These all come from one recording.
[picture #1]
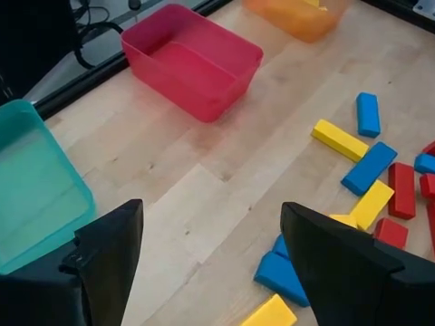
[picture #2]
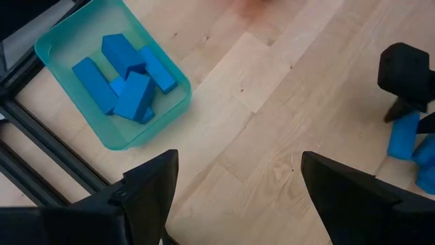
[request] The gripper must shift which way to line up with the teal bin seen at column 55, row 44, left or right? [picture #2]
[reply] Left!
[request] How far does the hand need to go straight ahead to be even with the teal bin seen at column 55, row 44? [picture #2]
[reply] About 24 cm along the axis.
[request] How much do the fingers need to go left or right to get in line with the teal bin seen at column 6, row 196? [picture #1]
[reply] Close to 23 cm to the left.
